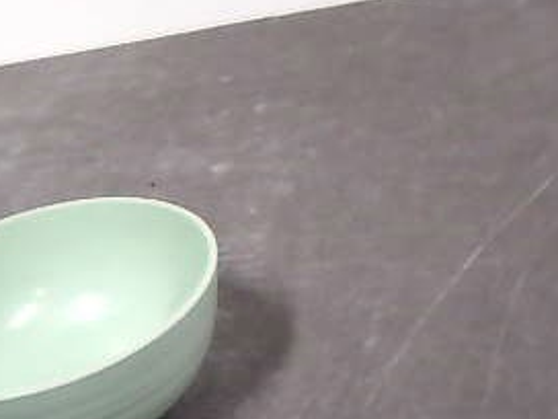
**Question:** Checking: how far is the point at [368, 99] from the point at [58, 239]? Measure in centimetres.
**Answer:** Just about 24.9 centimetres.

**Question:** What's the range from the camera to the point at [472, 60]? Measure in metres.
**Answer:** Approximately 0.601 metres.

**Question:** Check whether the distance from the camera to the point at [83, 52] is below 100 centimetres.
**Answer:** Yes.

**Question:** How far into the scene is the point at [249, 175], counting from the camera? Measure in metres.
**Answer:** Looks like 0.518 metres.

